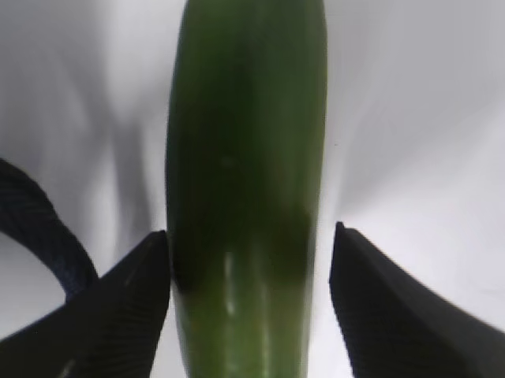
How far must the end effector travel sideways and vertically to aim directly at the cucumber seen at (x=245, y=157) in m? Roughly is fine.
Answer: left: 0.00m, then up: 0.04m
